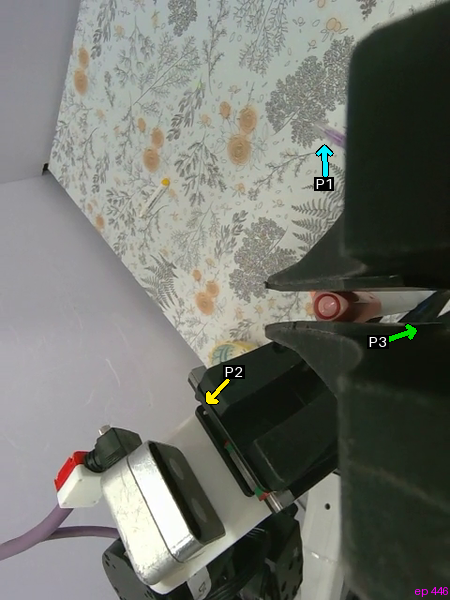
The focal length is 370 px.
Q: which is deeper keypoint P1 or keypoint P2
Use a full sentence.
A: Out of keypoint P1 and keypoint P2, the one further from the camera is keypoint P1.
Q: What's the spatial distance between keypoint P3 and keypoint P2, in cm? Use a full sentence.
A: Measured point to point, keypoint P3 and keypoint P2 are 11.4cm apart.
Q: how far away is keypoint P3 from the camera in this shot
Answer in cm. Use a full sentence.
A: From the viewpoint of this photo, keypoint P3 is 8.9cm away.
